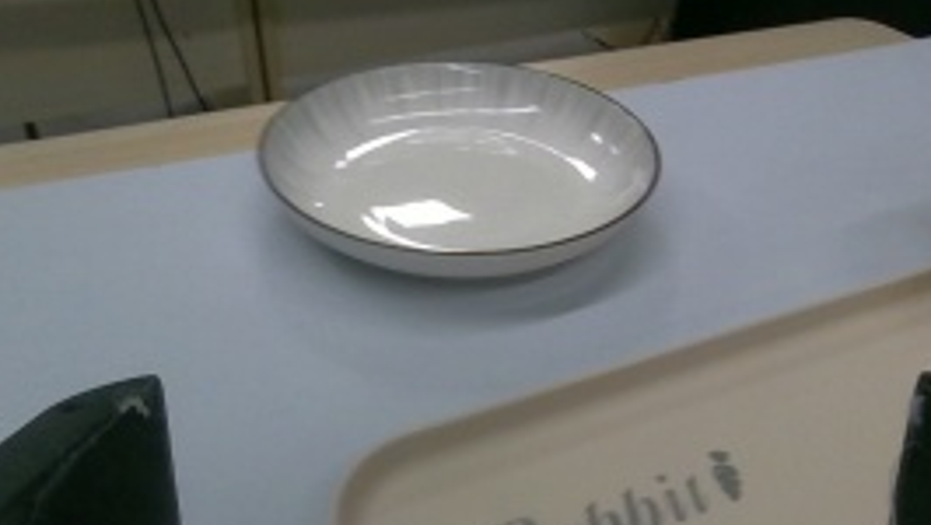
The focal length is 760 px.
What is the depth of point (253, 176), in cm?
37.8
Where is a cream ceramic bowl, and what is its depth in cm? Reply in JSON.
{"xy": [463, 169], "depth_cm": 37.9}
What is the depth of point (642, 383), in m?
0.269
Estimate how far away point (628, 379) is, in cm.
26.7
